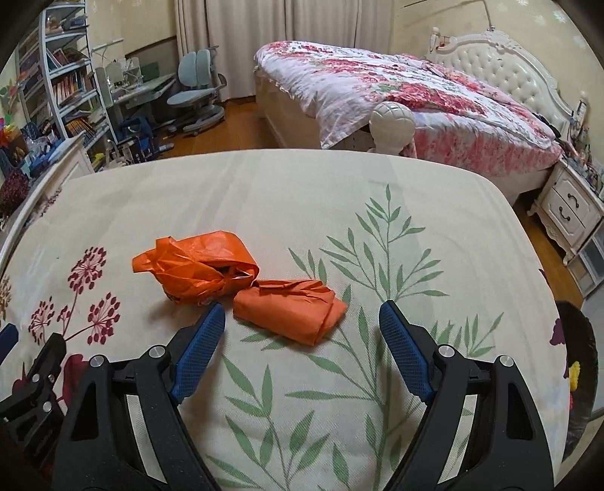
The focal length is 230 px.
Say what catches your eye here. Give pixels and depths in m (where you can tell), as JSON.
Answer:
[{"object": "bed", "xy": [396, 87], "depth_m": 0.454}, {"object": "nightstand", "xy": [570, 208]}, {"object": "crumpled orange plastic bag", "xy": [196, 270], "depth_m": 0.105}]

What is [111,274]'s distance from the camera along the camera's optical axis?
14.1cm

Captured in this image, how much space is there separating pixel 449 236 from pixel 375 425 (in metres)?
0.15

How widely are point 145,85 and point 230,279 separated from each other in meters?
2.34

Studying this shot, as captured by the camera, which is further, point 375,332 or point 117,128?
point 117,128

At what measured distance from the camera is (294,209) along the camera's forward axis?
0.18m

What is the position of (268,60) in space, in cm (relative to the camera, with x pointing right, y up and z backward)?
(-19.9, 107.1, -103.9)

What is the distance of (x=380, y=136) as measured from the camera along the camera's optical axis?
0.40 metres

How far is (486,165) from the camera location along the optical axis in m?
0.59

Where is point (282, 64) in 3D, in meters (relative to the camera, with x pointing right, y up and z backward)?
(-0.093, 0.815, -0.829)

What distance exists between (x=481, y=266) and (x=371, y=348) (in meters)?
0.12

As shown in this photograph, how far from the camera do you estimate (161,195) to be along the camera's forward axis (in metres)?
0.20

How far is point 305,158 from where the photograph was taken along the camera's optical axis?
0.23m

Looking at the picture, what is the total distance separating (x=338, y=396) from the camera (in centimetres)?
9.7

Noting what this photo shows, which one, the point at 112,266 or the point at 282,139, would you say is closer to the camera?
the point at 112,266

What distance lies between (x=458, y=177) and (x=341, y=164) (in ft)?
0.47

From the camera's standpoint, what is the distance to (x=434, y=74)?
1.26 meters

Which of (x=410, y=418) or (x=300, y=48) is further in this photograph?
(x=300, y=48)
